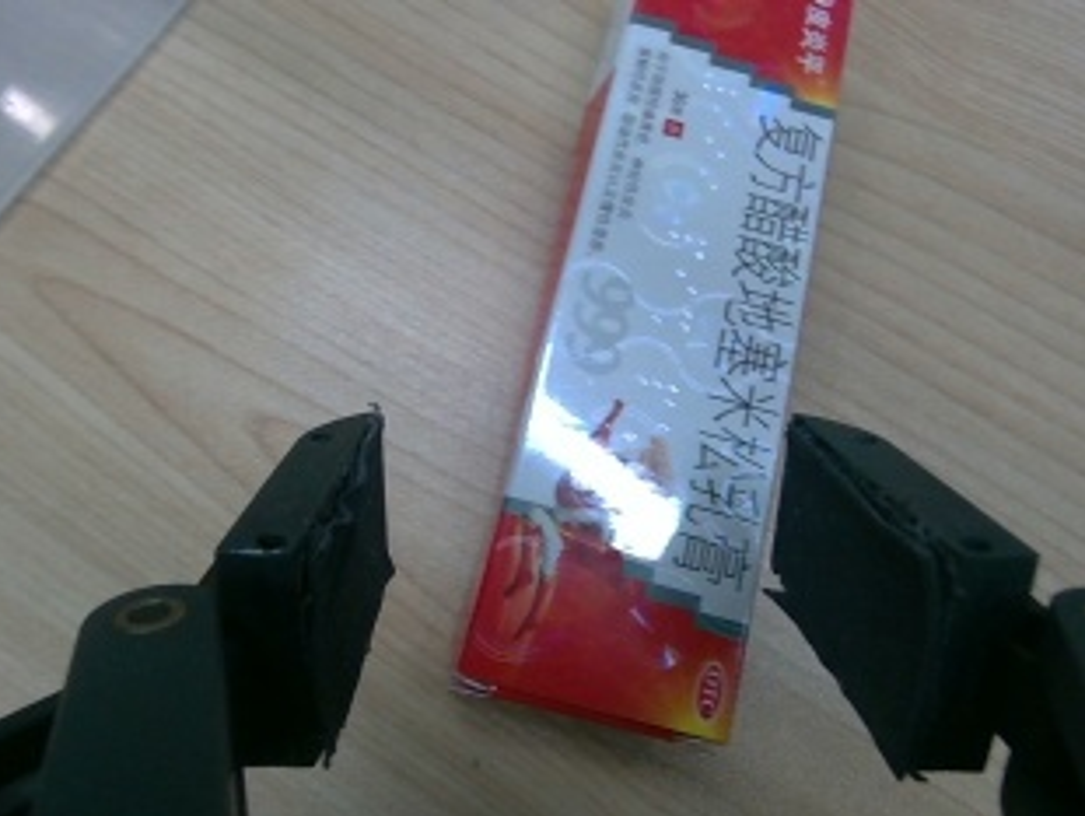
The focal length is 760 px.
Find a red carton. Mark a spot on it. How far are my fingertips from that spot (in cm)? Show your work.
Where the fingertips would meet: pixel (577, 464), depth ≈ 11.2 cm
Red carton: pixel (670, 351), depth ≈ 12.0 cm
Forward = object depth − fingertip depth = 12.0 − 11.2 = 0.8 cm
Right of the fingertips ≈ 1.5 cm
Down from the fingertips ≈ -1.7 cm
Distance = √(forward² + right² + down²) = √(0.8² + 1.5² + (-1.7)²) = 2.4 cm
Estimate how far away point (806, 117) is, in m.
0.13
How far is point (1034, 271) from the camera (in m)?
0.15
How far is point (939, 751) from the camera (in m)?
0.07
